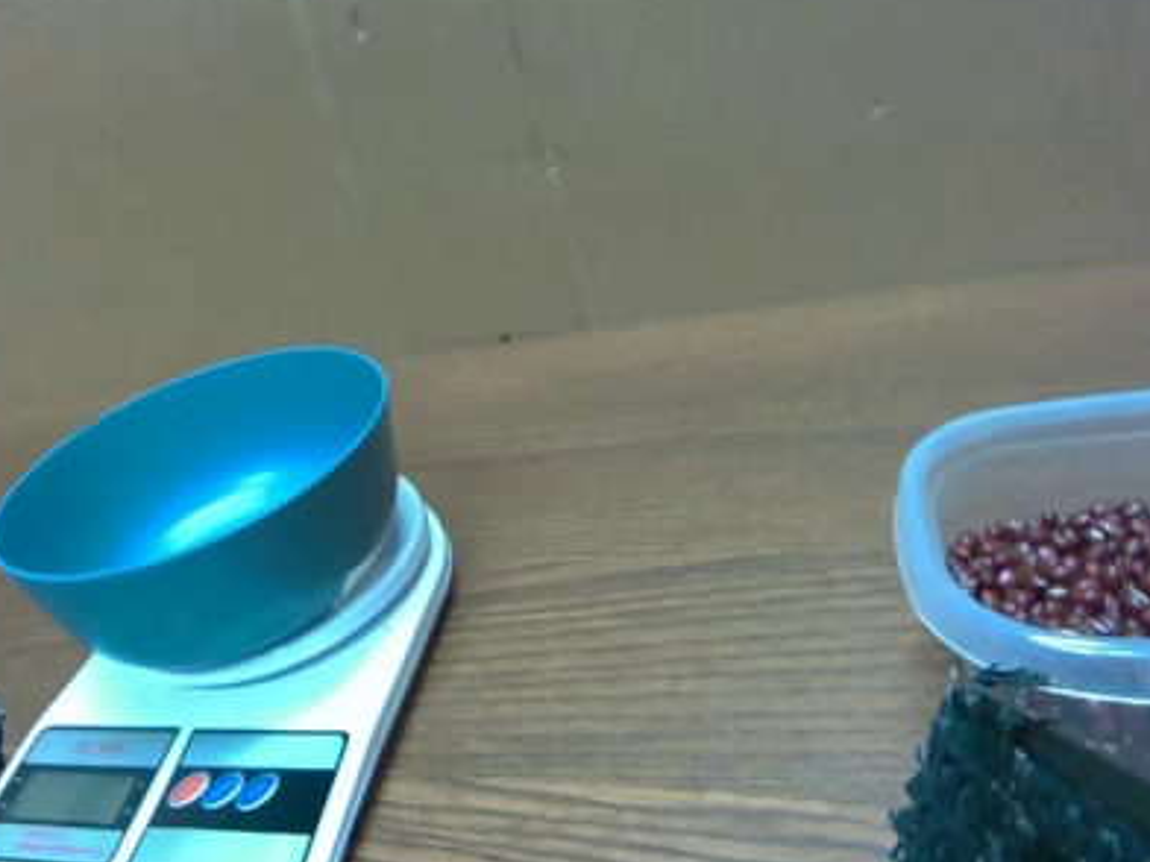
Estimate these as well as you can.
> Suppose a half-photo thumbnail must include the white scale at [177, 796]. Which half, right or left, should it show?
left
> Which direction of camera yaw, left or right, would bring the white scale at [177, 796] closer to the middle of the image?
left
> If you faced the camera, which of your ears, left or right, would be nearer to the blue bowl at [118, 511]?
right
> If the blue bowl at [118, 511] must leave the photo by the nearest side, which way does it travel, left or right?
left
